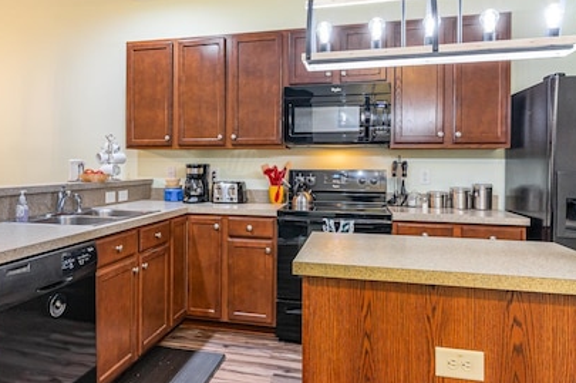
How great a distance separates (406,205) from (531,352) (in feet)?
7.39

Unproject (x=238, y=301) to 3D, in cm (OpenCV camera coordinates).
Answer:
(-40, 83, 336)

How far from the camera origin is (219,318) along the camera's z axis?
11.1 ft

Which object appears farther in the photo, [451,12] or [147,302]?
[451,12]

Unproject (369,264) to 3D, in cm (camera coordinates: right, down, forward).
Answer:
(26, 23, 150)

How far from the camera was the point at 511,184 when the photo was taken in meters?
3.52

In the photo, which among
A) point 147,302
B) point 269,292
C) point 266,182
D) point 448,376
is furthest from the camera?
point 266,182

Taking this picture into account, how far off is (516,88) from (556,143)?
3.19 feet

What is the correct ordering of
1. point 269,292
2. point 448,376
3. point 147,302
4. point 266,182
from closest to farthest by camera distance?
point 448,376
point 147,302
point 269,292
point 266,182

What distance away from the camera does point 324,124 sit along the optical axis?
3.42 meters

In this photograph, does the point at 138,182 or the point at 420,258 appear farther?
the point at 138,182

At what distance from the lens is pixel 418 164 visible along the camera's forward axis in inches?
147

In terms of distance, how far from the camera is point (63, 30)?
4.16 meters

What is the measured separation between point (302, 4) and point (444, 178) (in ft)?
6.20

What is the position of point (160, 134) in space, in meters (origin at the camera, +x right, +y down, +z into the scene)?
(-1.14, -0.50, 3.70)

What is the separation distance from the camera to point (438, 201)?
357 centimetres

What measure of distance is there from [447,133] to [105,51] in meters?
3.20

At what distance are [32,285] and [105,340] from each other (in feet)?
2.38

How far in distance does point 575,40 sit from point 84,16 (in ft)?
13.5

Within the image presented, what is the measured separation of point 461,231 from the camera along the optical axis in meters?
3.10

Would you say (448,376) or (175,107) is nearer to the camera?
(448,376)

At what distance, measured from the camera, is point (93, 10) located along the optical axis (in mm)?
4067

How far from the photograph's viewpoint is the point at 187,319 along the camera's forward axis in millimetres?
3513
